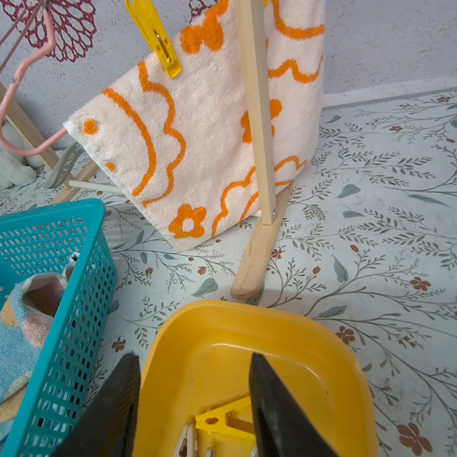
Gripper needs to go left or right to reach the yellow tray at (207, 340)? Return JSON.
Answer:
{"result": "right"}
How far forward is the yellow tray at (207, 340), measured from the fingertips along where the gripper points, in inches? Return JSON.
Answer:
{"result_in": 4.9}
